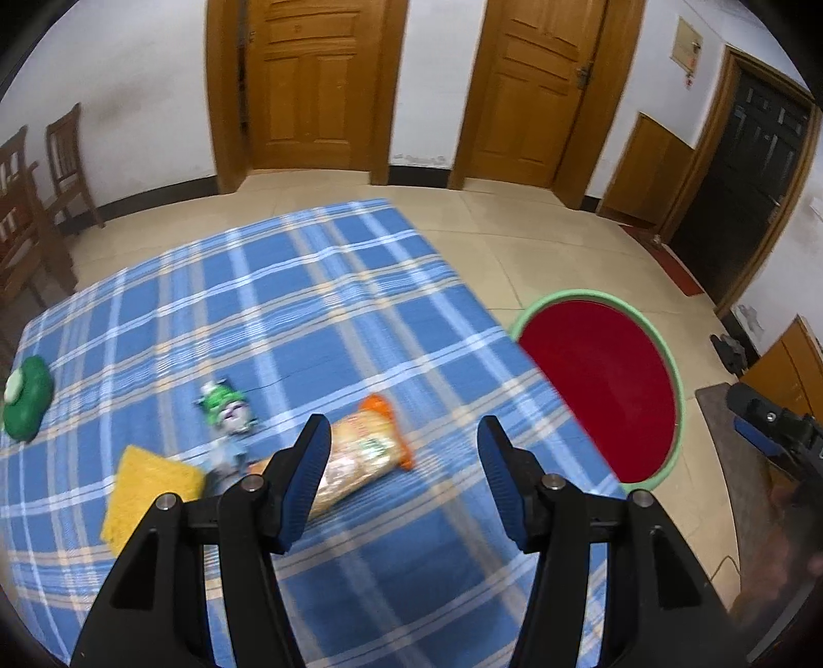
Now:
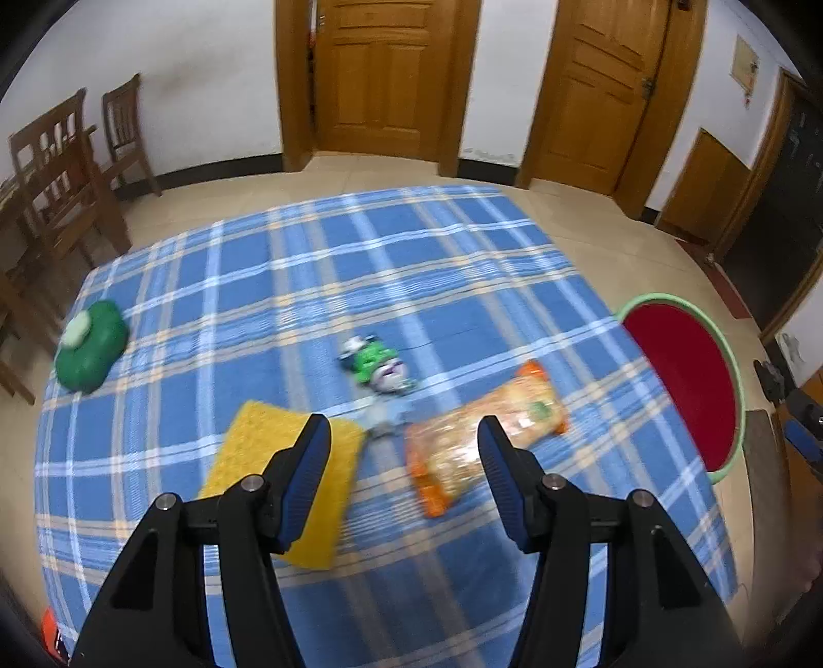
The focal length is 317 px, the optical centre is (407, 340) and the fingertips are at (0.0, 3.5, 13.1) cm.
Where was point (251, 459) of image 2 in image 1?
[132, 496]
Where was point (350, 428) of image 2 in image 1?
[191, 471]
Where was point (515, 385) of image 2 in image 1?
[348, 422]
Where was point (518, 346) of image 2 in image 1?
[371, 375]
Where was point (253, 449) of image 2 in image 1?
[133, 488]
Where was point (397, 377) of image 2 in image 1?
[237, 420]
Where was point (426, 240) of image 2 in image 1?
[295, 269]
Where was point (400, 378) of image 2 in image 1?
[240, 420]
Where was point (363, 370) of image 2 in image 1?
[212, 413]
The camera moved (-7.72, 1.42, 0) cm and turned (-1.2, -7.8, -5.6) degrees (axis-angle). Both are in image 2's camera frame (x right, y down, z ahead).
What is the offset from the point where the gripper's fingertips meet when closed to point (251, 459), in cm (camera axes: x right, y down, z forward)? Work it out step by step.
In image 1: (132, 496)
Lens distortion: too large to triangulate
Estimated depth ≈ 14.0 cm
Right of the camera ≈ -8.0 cm
Down from the camera ≈ 6.1 cm
From the fingertips = (right, down, depth) − fingertips = (-8.0, 6.1, 14.0) − (0.0, 3.5, 13.1) = (-8.0, 2.6, 0.9) cm
If I closed now, would that point be between the fingertips? no
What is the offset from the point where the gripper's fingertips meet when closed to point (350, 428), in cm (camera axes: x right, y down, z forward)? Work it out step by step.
In image 1: (191, 471)
Lens distortion: too large to triangulate
Estimated depth ≈ 14.5 cm
Right of the camera ≈ -2.7 cm
Down from the camera ≈ 4.2 cm
From the fingertips = (right, down, depth) − fingertips = (-2.7, 4.2, 14.5) − (0.0, 3.5, 13.1) = (-2.7, 0.7, 1.4) cm
If I closed now, would that point be between the fingertips? maybe
